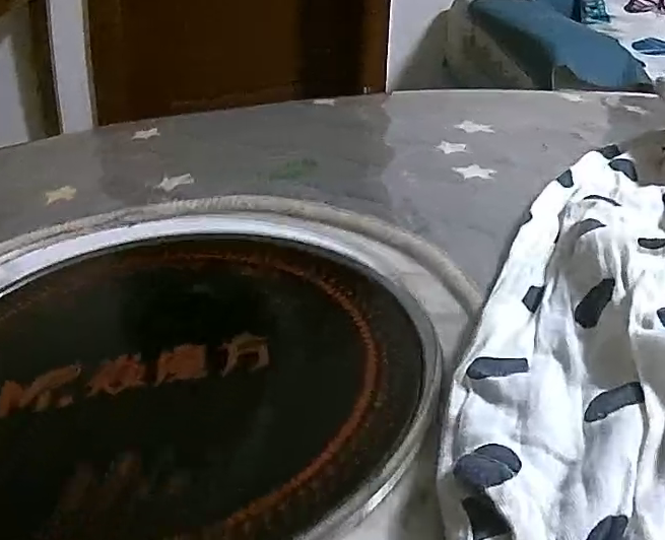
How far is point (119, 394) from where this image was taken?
0.912ft

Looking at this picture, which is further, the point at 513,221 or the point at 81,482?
the point at 513,221

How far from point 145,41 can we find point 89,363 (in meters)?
2.199

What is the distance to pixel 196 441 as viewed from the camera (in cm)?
25.0

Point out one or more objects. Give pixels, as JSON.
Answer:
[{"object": "round black glass hob", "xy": [148, 415]}]

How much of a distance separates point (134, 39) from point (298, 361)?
2227 mm

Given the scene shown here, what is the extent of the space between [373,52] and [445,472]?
212.3 centimetres

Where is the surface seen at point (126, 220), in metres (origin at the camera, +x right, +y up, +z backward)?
(-0.115, 0.031, -0.412)

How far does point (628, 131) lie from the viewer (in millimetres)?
530

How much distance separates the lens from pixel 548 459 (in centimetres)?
20.6

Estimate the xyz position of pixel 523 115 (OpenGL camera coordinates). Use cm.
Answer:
(13.8, 12.1, -55.7)

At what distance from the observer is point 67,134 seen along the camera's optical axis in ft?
1.870

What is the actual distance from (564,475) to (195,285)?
0.200 metres

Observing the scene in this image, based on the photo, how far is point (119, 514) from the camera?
8.75 inches

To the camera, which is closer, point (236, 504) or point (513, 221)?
point (236, 504)

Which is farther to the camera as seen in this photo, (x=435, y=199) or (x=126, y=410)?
(x=435, y=199)

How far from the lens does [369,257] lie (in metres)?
0.361

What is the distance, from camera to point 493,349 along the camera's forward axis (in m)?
0.257
